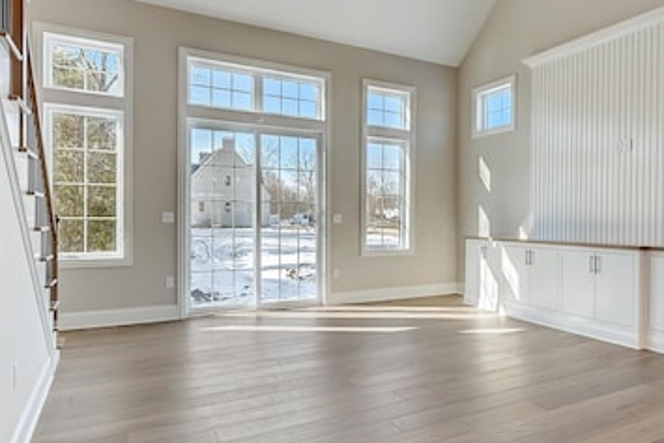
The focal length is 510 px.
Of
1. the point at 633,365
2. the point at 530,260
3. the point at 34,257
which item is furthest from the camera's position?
the point at 530,260

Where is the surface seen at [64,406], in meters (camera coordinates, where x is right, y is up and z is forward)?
(-1.55, -1.10, 3.24)

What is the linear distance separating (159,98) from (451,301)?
426 centimetres

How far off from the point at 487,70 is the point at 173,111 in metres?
4.06

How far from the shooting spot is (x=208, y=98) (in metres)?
6.00

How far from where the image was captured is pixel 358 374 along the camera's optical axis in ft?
11.8

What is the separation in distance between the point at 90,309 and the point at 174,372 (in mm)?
2052

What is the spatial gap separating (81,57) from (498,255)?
4948 mm

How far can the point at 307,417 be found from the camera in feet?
9.52

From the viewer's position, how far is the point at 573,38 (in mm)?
5365

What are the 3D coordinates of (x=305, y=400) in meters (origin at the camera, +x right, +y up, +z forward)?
(-0.14, -1.10, 3.16)

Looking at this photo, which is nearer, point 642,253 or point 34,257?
point 34,257

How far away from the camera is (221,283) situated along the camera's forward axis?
6112mm

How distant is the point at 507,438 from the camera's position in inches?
98.7

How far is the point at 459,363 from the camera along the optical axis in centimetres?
381

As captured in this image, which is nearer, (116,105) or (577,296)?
(577,296)

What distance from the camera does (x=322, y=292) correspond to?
6.58 meters

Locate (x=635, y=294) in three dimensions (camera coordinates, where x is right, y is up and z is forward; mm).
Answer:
(2625, -629, 4114)

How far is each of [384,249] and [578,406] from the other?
13.8 feet

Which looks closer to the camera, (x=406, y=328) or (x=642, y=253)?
(x=642, y=253)

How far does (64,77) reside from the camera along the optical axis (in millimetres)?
5422

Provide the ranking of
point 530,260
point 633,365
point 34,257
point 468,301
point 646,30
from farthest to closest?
1. point 468,301
2. point 530,260
3. point 646,30
4. point 633,365
5. point 34,257

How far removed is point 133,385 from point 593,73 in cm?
505
